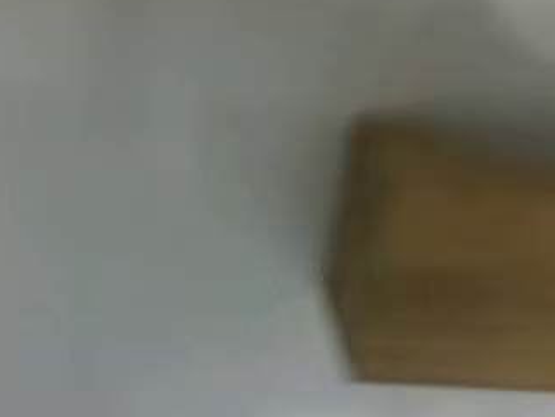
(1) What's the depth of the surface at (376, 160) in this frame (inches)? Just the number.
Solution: 6.7
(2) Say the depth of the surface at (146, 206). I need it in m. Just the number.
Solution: 0.181
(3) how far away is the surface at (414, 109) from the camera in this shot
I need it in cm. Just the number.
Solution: 18.1
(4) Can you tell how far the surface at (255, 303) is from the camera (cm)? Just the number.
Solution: 19.1
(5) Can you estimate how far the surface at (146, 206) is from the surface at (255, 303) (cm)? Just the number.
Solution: 2.7
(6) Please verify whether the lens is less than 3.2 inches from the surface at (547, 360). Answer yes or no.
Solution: No
